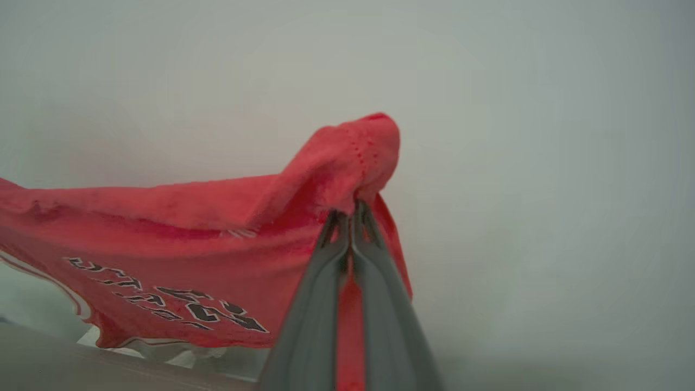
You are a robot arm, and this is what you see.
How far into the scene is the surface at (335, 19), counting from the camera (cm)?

20.0

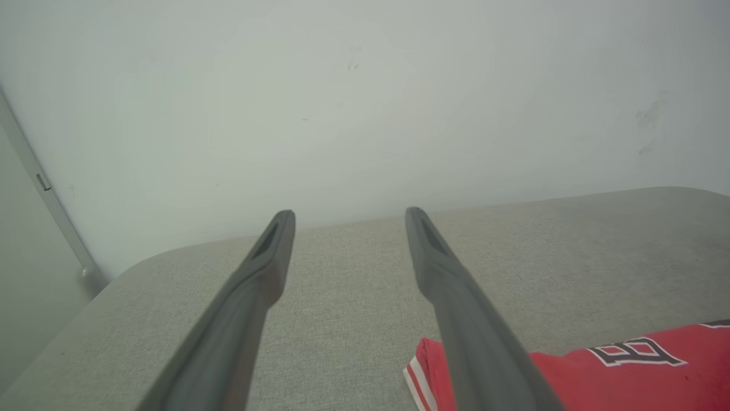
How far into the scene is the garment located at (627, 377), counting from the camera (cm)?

19.9

